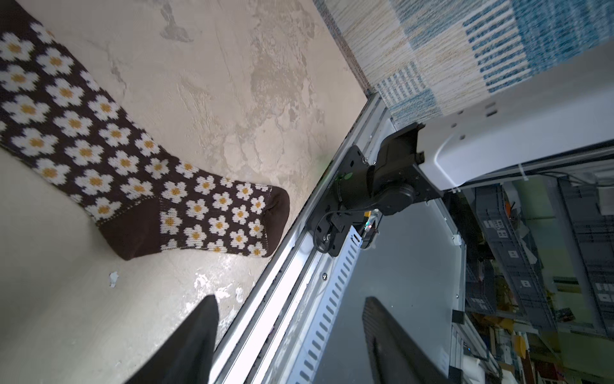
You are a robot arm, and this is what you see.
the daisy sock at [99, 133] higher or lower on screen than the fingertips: higher
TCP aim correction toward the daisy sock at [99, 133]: 16.4 cm left, then 4.5 cm up
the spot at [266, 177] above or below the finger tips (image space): above
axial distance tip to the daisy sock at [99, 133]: 11.5 cm
